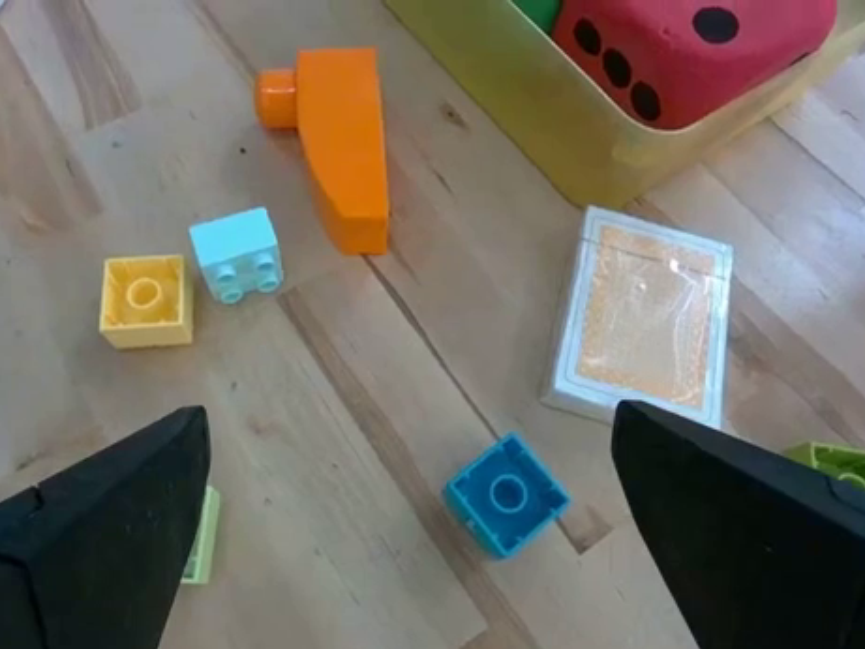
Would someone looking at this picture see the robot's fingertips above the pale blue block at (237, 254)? No
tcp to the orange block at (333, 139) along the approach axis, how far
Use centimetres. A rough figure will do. Around 18 cm
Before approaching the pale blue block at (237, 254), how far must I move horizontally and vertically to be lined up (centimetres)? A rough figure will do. 6 cm to the left and 0 cm up
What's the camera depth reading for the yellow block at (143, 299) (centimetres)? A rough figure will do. Around 25 cm
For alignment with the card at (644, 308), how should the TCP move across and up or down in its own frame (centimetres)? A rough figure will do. 10 cm to the right and 2 cm down
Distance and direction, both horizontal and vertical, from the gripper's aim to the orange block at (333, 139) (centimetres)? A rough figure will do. 3 cm to the left and 4 cm up
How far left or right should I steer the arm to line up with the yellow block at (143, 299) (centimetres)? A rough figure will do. 10 cm to the left
